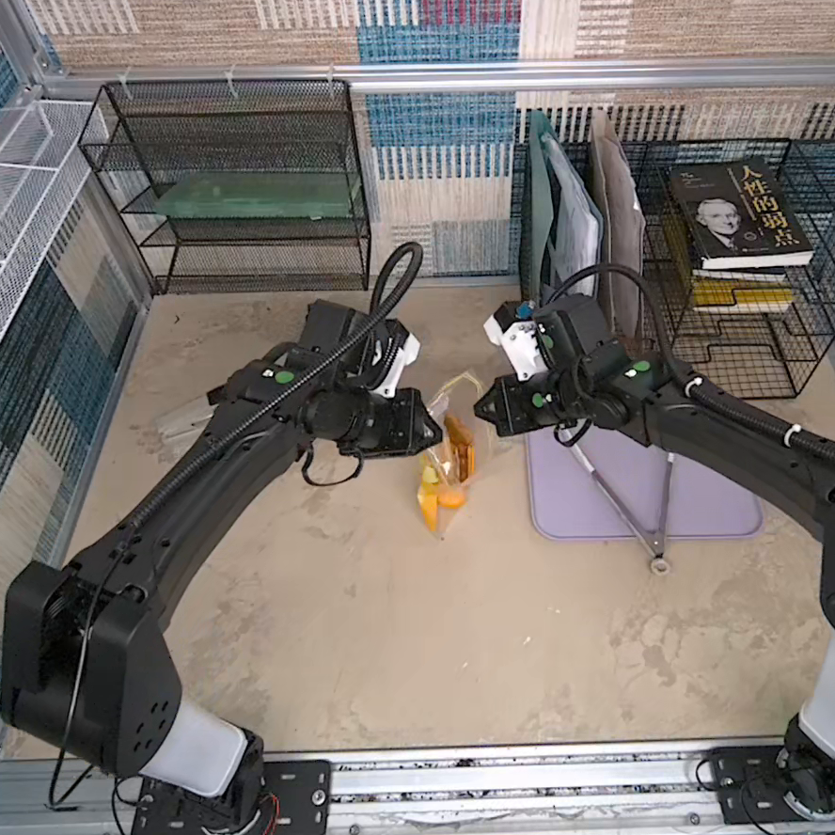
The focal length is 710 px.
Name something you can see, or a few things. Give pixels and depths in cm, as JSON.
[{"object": "brown envelope folder", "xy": [619, 241], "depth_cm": 102.4}, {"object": "yellow book", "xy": [732, 291], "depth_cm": 92.3}, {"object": "black portrait book", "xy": [737, 216], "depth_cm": 99.6}, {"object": "black wire shelf rack", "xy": [224, 186], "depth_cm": 98.8}, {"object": "black wire file organizer", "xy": [769, 244], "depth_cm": 95.4}]
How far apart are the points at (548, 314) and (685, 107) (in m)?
0.51
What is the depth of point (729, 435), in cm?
57.0
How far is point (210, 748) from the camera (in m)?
0.60
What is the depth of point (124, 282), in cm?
120.8
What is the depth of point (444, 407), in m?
0.90
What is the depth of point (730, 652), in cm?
85.0
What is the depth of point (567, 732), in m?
0.79
